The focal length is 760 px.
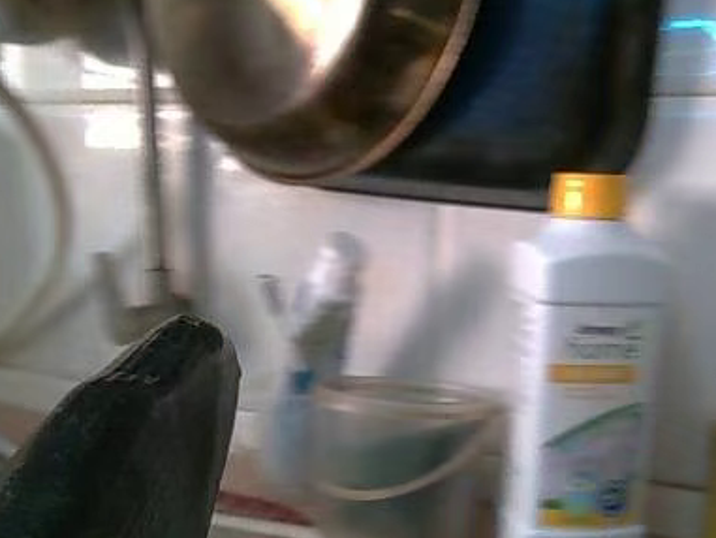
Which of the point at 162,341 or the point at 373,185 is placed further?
the point at 373,185

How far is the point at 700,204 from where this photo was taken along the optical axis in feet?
1.446

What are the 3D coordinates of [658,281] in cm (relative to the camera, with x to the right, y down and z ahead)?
(15.6, 0.6, 38.2)

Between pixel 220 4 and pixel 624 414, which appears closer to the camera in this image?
pixel 624 414

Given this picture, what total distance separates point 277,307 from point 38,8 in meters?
0.250

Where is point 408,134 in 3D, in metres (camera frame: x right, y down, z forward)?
(0.032, -0.082, 0.469)

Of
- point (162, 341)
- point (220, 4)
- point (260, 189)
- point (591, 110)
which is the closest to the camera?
point (162, 341)

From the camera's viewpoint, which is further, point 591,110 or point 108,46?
point 108,46

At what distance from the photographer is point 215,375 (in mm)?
93

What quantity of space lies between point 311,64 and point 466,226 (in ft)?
0.479

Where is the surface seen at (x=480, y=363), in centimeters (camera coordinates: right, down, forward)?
(8.4, 6.5, 50.9)

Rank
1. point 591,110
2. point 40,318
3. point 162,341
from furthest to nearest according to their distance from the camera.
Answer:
1. point 40,318
2. point 591,110
3. point 162,341

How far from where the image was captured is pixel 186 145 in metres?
0.602

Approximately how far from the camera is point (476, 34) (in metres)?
0.436

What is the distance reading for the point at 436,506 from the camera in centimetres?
41.9

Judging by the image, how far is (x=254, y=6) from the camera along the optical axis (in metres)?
0.478

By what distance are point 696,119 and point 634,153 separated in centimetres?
4.1

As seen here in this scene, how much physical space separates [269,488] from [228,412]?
44.2 centimetres

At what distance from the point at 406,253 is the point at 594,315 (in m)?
0.174

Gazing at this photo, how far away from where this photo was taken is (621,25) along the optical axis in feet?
1.351

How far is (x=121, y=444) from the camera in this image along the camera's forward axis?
0.226 ft

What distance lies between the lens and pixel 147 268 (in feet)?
1.932

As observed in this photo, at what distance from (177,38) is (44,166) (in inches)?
8.43
